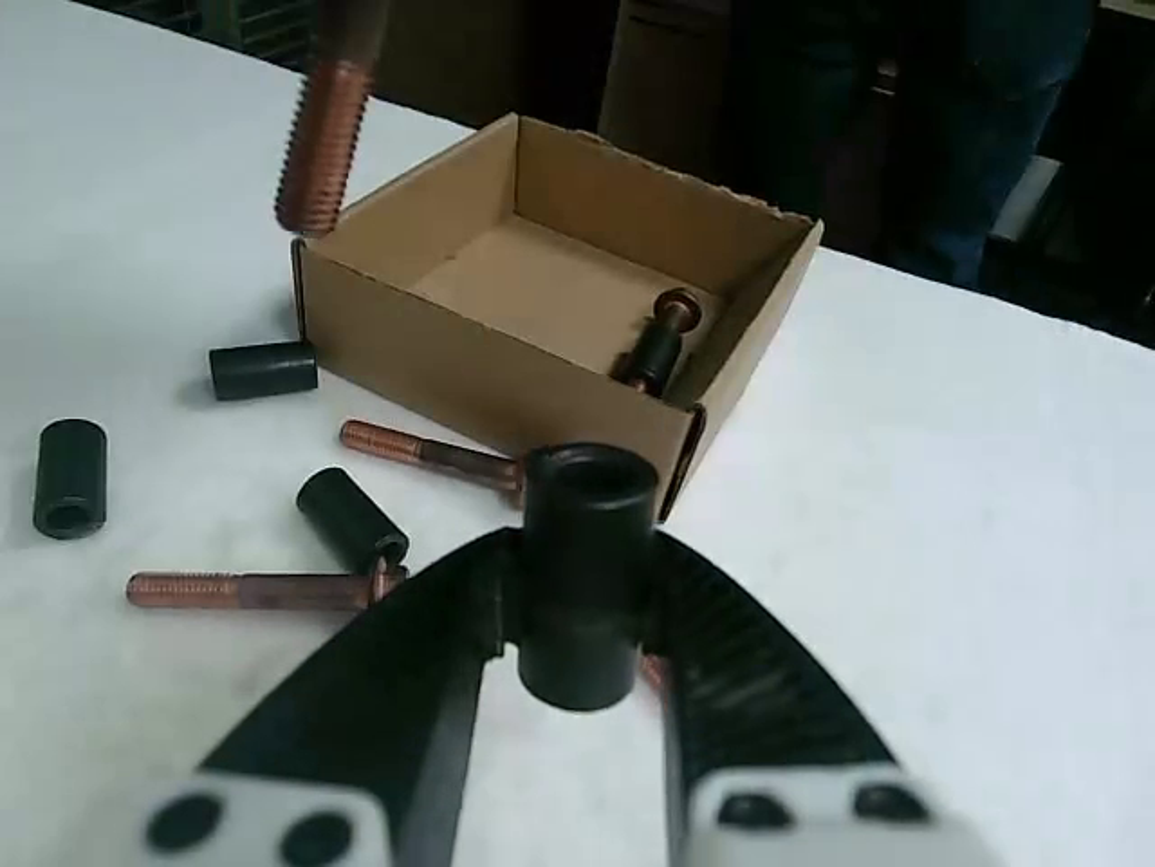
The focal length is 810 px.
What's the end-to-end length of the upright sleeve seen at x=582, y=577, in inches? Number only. 1.7
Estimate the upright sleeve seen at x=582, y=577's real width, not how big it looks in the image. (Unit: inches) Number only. 0.7
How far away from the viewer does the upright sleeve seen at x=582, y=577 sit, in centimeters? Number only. 12.2
